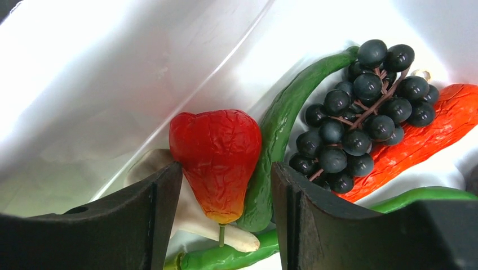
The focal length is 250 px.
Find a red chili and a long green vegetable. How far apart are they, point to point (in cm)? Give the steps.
Red chili: at (215, 137), depth: about 13.6 cm
Long green vegetable: at (278, 121), depth: about 17.1 cm
Offset in the image plane: about 4.2 cm
Depth offset = 17.1 - 13.6 = 3.5 cm
Total distance = sqrt(offset in the image plane^2 + depth offset^2) = sqrt(4.2^2 + 3.5^2) = 5.5 cm
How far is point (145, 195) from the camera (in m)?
0.090
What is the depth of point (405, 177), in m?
0.204
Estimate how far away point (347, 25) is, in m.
0.185
